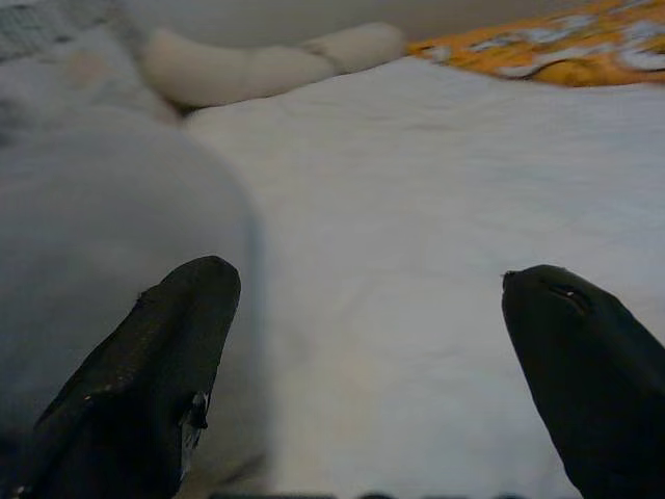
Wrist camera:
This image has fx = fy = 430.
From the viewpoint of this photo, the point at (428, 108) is 86.4 centimeters away.
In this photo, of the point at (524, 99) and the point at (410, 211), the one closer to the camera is the point at (410, 211).
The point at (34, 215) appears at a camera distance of 24.1 centimeters.
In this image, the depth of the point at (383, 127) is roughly 82.6 centimeters.
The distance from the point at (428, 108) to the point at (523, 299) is 84.0 centimeters.
